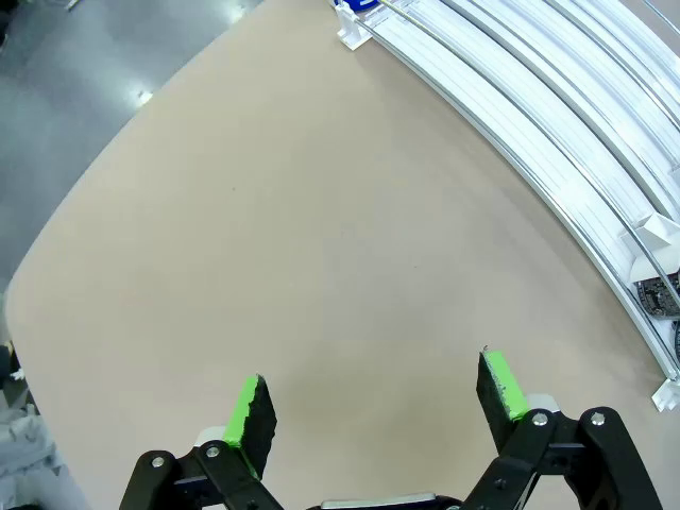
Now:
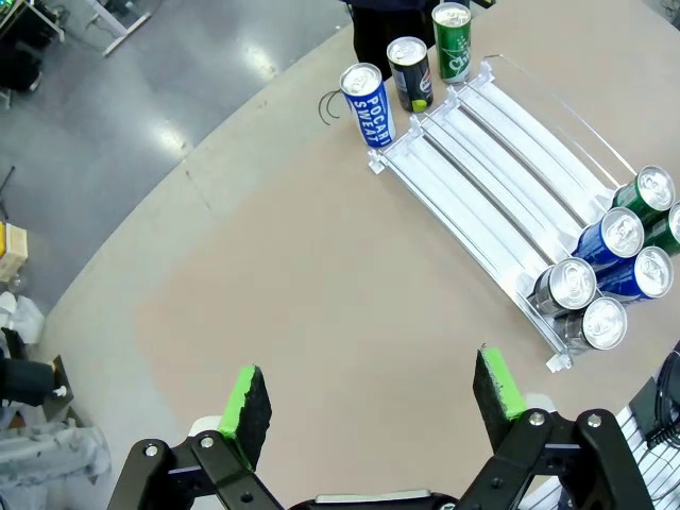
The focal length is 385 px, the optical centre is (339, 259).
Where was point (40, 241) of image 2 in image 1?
out of view
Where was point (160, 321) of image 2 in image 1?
[32, 308]
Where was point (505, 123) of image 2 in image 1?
out of view
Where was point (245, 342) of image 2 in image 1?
[129, 348]
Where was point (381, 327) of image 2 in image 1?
[360, 333]
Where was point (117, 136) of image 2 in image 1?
[74, 91]
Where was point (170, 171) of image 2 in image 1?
[123, 126]
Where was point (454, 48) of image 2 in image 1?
out of view
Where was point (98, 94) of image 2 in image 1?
[59, 49]
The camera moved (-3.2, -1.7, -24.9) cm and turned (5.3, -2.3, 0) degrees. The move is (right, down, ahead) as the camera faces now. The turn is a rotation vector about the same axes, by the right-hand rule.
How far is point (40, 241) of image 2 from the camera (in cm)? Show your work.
In image 1: out of view, so can't triangulate
Depth ≈ 203.8 cm
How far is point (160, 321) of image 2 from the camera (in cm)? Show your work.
In image 1: (32, 308)
Lens distortion: too large to triangulate
Depth ≈ 58.3 cm
